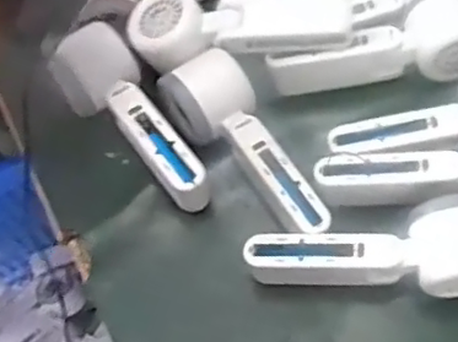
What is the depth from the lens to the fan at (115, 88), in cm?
50.7
